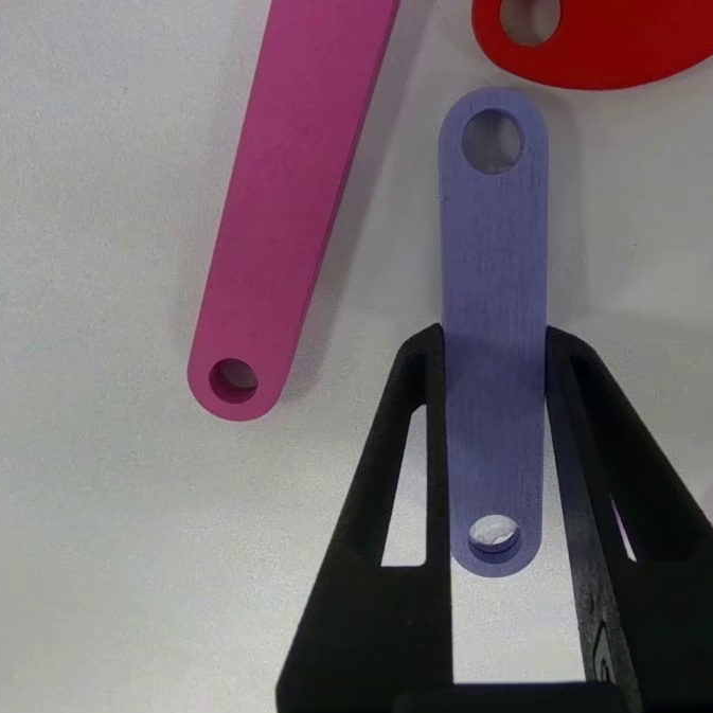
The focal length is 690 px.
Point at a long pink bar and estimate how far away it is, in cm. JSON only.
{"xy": [325, 38], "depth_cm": 10.5}
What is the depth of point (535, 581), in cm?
15.3
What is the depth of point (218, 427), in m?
0.137
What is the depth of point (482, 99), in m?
0.109
